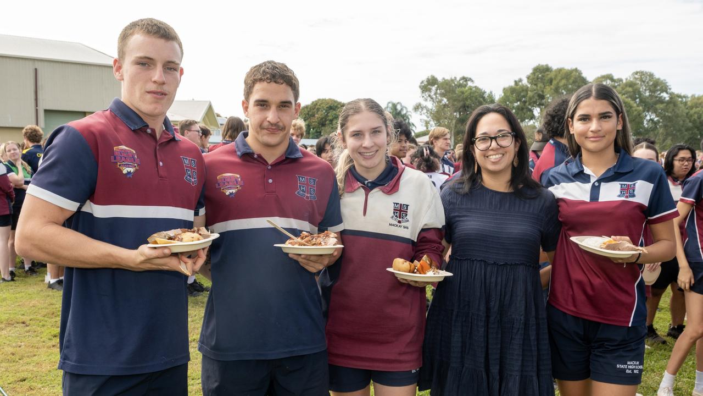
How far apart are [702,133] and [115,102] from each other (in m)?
81.1

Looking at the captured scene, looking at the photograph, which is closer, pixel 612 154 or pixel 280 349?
pixel 280 349

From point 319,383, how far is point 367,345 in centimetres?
38

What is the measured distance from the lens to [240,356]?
2438 mm

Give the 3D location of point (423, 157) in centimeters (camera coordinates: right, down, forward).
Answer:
(114, -64, 713)

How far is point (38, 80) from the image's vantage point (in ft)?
115

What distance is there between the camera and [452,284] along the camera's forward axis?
2.94 metres

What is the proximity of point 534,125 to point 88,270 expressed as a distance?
5923 centimetres

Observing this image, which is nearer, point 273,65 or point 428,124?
point 273,65

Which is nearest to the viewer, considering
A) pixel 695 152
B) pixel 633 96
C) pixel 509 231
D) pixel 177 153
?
pixel 177 153

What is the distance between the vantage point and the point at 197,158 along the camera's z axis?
2.43 meters

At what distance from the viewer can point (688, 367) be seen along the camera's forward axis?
5.49 metres

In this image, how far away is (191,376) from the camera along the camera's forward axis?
5023 mm

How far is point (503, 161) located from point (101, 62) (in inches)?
1661

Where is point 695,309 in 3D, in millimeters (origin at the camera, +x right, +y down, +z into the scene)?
(3343, 1086, 4387)

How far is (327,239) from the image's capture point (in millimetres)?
2479

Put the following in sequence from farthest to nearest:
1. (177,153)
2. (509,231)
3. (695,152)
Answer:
(695,152), (509,231), (177,153)

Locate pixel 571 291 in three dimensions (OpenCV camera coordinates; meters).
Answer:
(1.44, 0.61, 2.96)

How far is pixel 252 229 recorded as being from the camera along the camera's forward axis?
2.53m

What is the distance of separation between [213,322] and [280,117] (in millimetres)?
1218

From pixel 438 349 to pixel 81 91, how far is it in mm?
41564

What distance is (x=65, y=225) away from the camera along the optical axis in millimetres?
2084

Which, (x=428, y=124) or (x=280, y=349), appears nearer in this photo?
(x=280, y=349)
